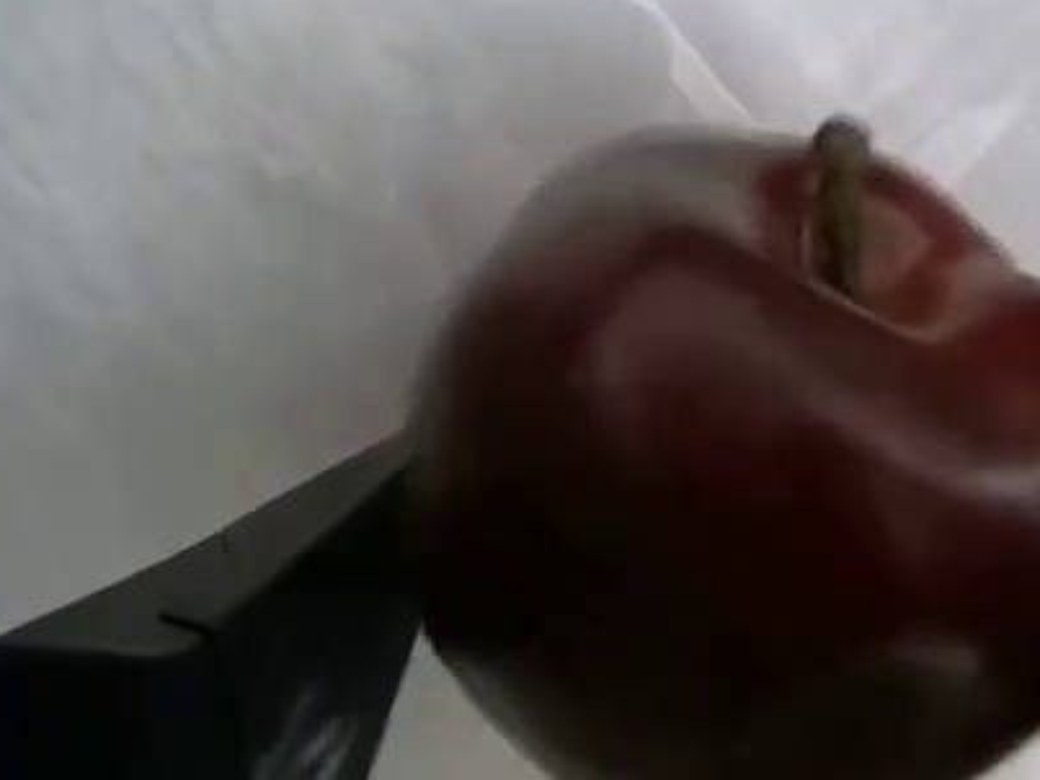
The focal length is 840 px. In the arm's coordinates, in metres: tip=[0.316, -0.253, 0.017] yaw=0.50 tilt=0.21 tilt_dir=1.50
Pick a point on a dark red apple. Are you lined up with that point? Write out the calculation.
Dark red apple: at (783, 458)
Spot straight below the gripper: (717, 461)
Offset right in the image ≈ -0.003 m
Offset up in the image ≈ 0.015 m
Image right, in the arm's axes = (cos(yaw), sin(yaw)) = (cos(0.50), sin(0.50)) = (0.878, 0.479)
Image up, in the arm's axes = (-sin(yaw), cos(yaw)) = (-0.479, 0.878)
Move = offset right × image right + offset up × image up = -0.003 × (0.878, 0.479) + 0.015 × (-0.479, 0.878) = (-0.010, 0.012) m
Target = tip + move = (0.316, -0.253) + (-0.010, 0.012) = (0.306, -0.241) m
Distance to move = √((-0.010)² + 0.012²) = 0.016 m
Lined up (within 0.02 m)? 0.016 < 0.02, so yes
